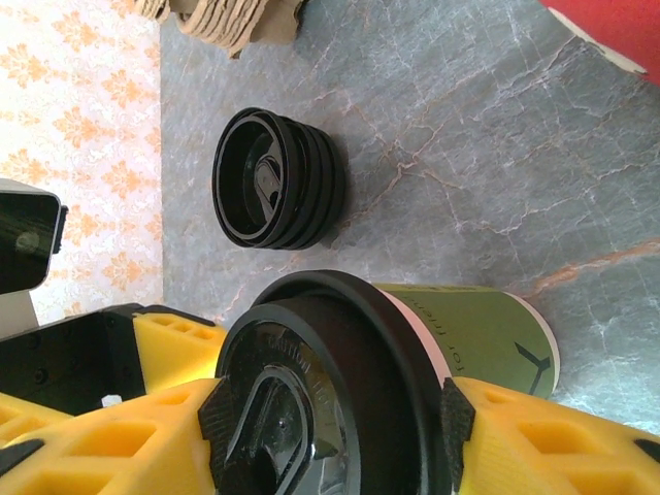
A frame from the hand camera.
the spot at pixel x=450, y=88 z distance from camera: 216mm
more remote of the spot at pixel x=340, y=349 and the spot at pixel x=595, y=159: The spot at pixel x=595, y=159
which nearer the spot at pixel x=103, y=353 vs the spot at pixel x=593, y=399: The spot at pixel x=593, y=399
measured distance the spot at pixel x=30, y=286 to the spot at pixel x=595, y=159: 241mm
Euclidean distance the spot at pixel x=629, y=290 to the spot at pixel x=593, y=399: 48mm
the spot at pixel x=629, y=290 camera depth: 155mm
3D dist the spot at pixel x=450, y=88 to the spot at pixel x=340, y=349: 172mm
